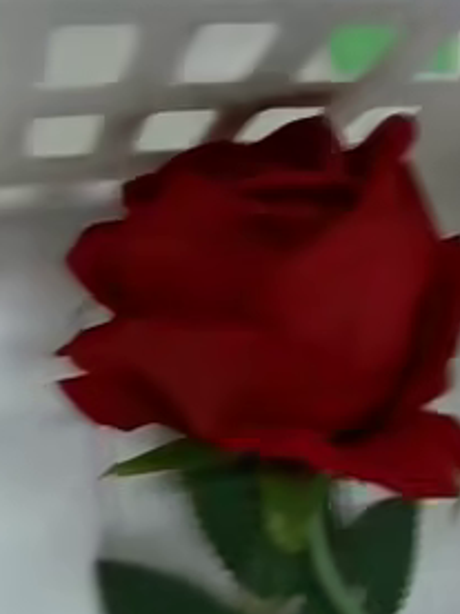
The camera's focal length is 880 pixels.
**Question:** distance camera pixel 350,243
(Unit: centimetres) Format: JSON
**Answer:** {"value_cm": 17.5}

**Question:** distance camera pixel 403,563
(Unit: centimetres) Format: JSON
**Answer:** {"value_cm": 22.4}

**Question:** distance camera the rose seen at 274,299
(Unit: centimetres) Format: JSON
**Answer:** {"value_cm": 17.3}

**Question:** distance camera pixel 323,210
(Unit: centimetres) Format: JSON
**Answer:** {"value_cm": 18.2}

**Question:** distance camera pixel 185,61
(Unit: centimetres) Format: JSON
**Answer:** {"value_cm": 16.1}

